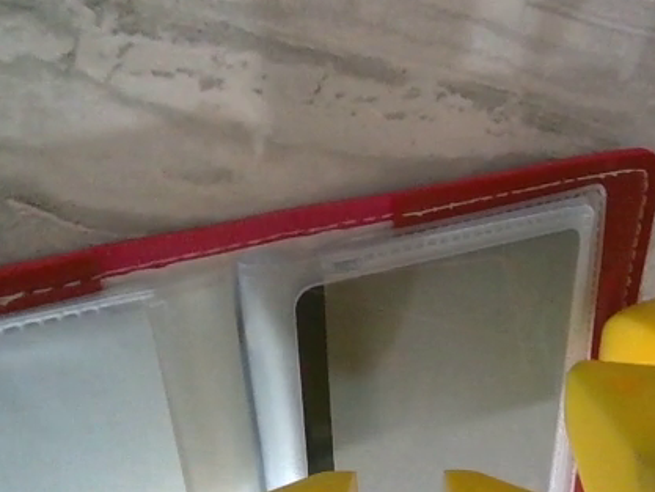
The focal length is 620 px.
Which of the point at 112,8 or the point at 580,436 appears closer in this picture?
the point at 112,8

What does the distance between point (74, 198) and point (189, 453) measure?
0.042m

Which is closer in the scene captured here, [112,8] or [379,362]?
[112,8]

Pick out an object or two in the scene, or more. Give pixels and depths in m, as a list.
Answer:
- pale grey credit card (445,367): 0.106 m

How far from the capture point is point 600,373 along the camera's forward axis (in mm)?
102

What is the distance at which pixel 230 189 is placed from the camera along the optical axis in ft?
0.289

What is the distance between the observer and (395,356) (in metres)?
0.101

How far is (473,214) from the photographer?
0.102 meters

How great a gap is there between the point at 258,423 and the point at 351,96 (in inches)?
2.05

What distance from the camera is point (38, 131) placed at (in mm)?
76

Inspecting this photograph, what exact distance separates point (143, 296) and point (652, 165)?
0.098m

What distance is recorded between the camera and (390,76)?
0.091 m

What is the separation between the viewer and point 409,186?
0.099 m

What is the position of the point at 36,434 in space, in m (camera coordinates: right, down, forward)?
(-0.039, 0.025, 0.085)

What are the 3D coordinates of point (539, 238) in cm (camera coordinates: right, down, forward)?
(3.8, -0.1, 10.6)

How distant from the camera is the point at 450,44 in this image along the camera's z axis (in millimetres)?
93

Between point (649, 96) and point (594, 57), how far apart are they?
0.018 metres
